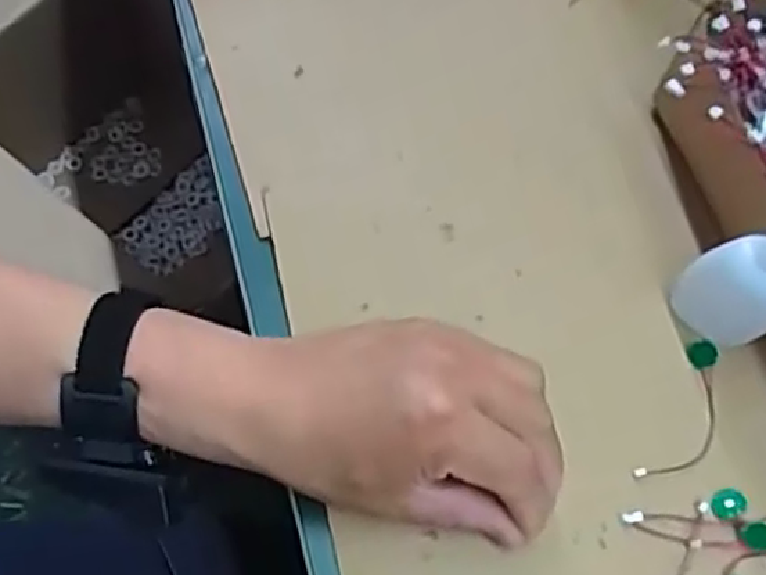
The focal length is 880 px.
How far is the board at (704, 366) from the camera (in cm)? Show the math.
Endpoints: (702, 338), (642, 480)
True span ~ 7.4 cm
Apparent span = sqrt((702 - 642)**2 + (480 - 338)**2) = 154 px
Distance = focal length * true span / apparent span = 880 * 7.4 / 154 = 42.3 cm
